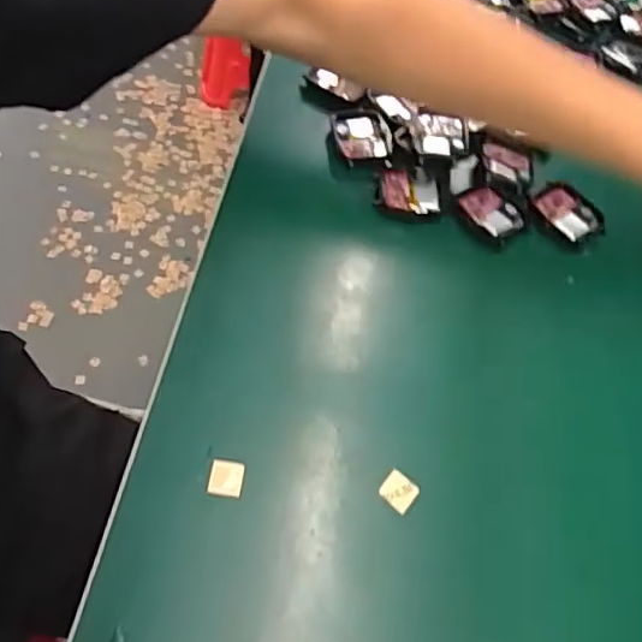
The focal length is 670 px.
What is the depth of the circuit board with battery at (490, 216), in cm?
43.3
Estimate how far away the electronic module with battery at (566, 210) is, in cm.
43.8
